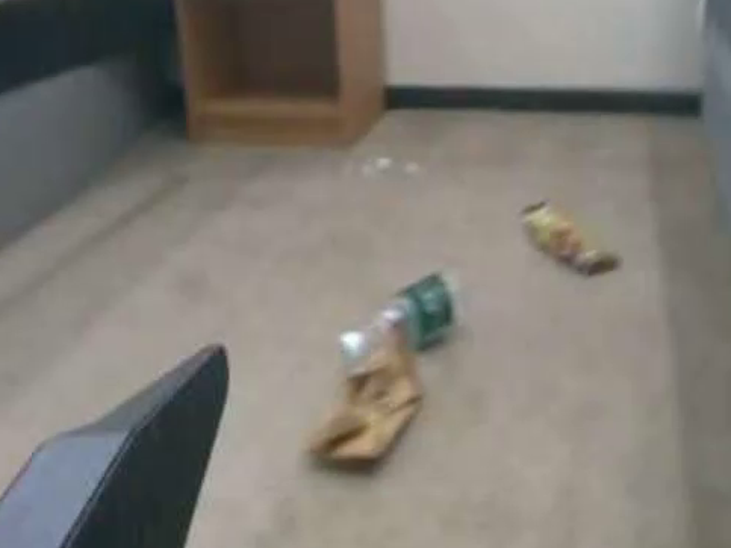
Going by depth from the camera, is point <277, 129> the nearer one relative to point <21, 189>?
Nope.
How far does point <87, 391> lie from the point of view of this shot in m? A rough figure will do. Leave out the unit.
1.0
Along the optical axis, what's the offset from point <182, 247> to point <398, 58> in m? A rough figure will do. Leave out the unit.
0.7
